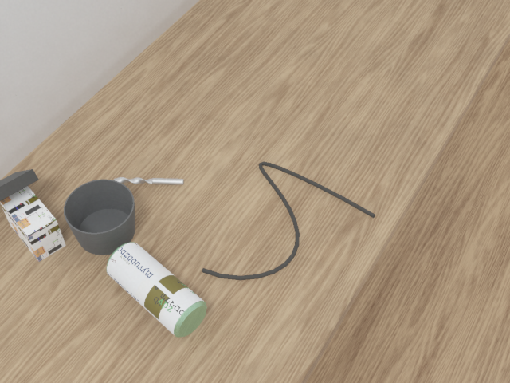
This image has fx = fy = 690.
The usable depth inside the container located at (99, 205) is 54 millimetres.
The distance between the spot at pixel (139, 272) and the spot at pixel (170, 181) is 189 millimetres.
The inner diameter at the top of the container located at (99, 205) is 88 millimetres.
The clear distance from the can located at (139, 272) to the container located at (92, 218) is 20 millimetres.
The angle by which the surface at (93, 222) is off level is 0°.
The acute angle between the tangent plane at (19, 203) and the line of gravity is 90°.
